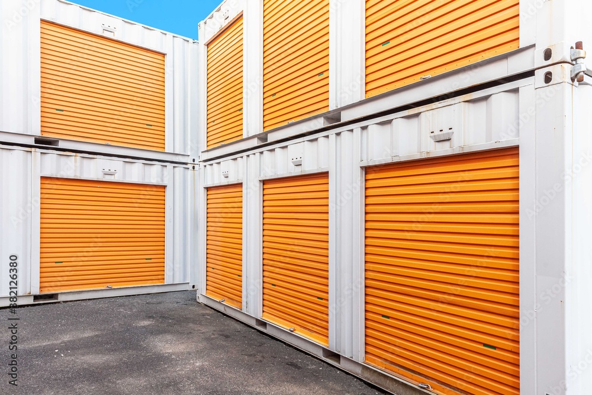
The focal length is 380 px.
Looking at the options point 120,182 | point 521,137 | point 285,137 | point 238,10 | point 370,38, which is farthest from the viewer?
point 120,182

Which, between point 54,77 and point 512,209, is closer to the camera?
point 512,209

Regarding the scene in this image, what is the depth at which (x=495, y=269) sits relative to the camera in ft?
11.1

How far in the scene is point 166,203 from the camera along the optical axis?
10289 millimetres

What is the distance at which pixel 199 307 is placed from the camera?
8594mm

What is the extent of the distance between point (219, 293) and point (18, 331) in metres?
3.54

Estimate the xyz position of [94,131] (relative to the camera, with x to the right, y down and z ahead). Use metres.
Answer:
(-5.00, -1.63, 9.36)

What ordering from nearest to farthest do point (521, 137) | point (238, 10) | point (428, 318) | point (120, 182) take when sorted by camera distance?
point (521, 137), point (428, 318), point (238, 10), point (120, 182)

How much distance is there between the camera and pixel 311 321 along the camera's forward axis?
18.3 ft

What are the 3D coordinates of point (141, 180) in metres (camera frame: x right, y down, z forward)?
(-4.05, -0.43, 9.86)

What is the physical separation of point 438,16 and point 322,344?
4320 mm

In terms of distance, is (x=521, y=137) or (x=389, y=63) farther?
(x=389, y=63)

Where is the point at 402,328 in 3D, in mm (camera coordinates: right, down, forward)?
(1194, 1469, 4215)

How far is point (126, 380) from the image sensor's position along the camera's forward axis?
4.58 metres

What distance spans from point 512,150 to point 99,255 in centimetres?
925

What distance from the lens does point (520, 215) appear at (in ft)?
10.5

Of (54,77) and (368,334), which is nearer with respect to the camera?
(368,334)

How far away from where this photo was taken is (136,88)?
32.9ft

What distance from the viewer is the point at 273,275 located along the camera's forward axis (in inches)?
253

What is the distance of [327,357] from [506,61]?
4175 mm

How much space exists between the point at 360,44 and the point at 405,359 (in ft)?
12.5

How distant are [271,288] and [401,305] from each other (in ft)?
9.04

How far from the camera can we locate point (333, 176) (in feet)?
17.0
